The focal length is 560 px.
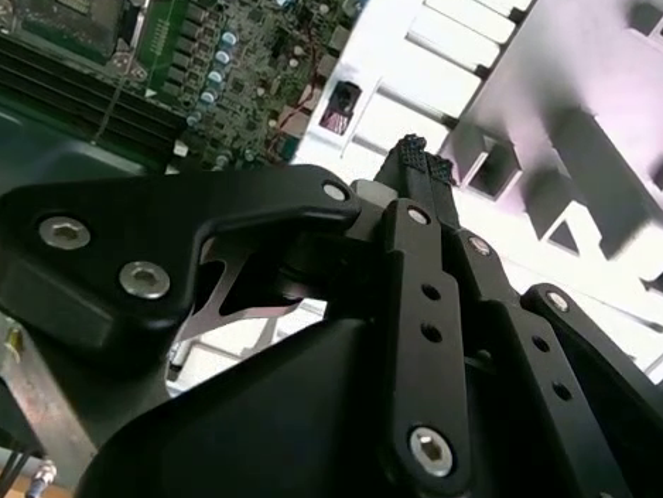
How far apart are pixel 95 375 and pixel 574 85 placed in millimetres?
349

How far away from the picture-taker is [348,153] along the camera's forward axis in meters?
0.394

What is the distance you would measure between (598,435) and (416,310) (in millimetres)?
31

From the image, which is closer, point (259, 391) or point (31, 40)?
point (259, 391)

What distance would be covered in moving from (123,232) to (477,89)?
0.319 metres

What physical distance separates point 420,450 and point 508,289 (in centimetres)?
5.8

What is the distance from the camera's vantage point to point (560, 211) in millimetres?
356

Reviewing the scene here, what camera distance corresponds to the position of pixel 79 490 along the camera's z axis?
5.6cm

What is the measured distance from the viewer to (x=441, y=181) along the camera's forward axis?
149 millimetres

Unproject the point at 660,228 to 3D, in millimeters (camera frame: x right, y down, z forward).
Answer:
(148, -9, 241)

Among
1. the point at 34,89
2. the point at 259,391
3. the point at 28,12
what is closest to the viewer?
the point at 259,391

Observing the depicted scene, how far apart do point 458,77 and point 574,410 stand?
309 millimetres

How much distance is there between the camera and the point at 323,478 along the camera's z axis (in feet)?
0.210

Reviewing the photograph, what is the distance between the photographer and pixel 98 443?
0.067 m

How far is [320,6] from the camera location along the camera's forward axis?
30.9 centimetres

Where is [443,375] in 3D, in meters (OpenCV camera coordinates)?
(0.015, 0.017, 0.077)

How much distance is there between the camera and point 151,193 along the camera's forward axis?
0.297 feet

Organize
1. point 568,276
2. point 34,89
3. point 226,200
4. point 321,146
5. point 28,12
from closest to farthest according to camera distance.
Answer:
point 226,200, point 321,146, point 28,12, point 34,89, point 568,276

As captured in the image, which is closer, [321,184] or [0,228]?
[0,228]

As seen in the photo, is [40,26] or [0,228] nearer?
[0,228]

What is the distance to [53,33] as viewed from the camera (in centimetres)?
34.2

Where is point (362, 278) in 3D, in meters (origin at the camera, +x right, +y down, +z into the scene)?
(0.006, 0.006, 0.110)

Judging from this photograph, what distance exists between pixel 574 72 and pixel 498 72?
4.8cm
